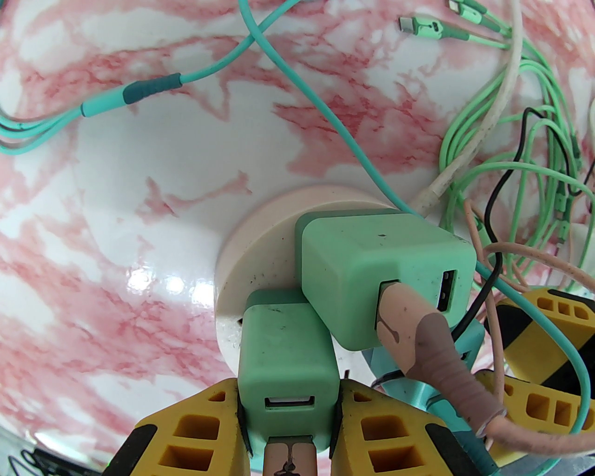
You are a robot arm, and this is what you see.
Query: What distance is the point at [340, 459] from the camera at? Measure in millimeters. Leave out the unit.
Result: 60
Query: How much distance separates the camera from the point at [316, 55]? Measure in millimeters. Leave out the unit.
Result: 114
Query: Depth of the point at [86, 271] from the viewer? Measure in millimeters. Leave out the unit.
Result: 132
Query: What's the depth to the point at [337, 88]? Measure in millimeters. Leave out the unit.
Result: 121
Query: Please tell me whether the point at [410, 268] or the point at [303, 315] is farther from the camera.
Result: point at [303, 315]
Query: What distance is the point at [395, 229] from the camera at? Measure in millimeters. Leave out the unit.
Result: 83
